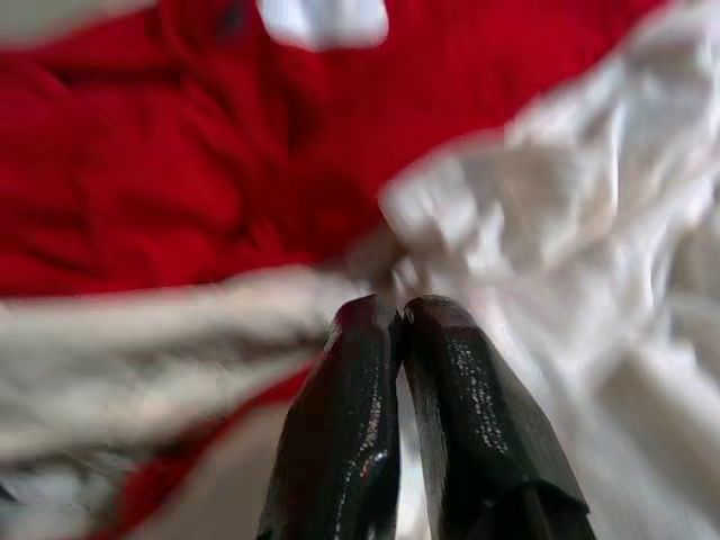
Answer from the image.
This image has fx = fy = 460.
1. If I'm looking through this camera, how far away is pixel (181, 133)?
0.180 metres
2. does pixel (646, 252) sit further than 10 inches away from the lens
no
